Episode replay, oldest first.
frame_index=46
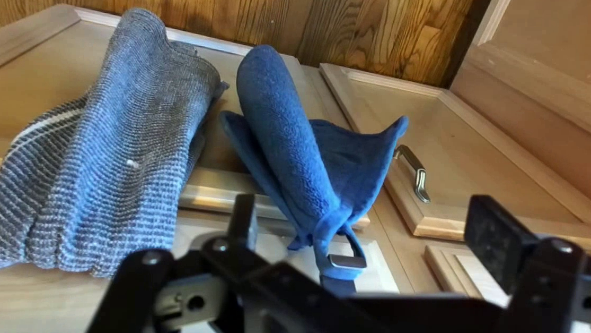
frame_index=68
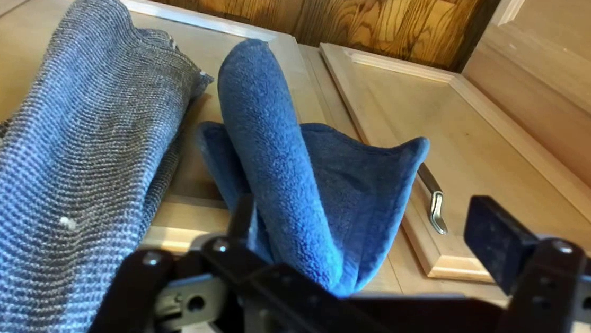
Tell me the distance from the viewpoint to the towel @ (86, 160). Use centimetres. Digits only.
23.5
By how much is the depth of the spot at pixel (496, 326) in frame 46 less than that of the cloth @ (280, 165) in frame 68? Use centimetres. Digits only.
15.9
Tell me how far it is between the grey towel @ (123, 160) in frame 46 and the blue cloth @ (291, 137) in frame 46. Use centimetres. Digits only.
12.3
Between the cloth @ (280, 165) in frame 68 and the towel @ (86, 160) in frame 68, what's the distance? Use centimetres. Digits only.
11.8
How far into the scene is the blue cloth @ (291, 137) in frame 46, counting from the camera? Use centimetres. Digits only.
30.3
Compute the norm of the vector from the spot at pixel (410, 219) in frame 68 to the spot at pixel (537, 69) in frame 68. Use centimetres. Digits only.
45.9
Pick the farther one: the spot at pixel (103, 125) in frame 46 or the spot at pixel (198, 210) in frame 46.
spot at pixel (198, 210) in frame 46
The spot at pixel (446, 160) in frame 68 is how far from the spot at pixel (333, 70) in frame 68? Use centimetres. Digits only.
23.0
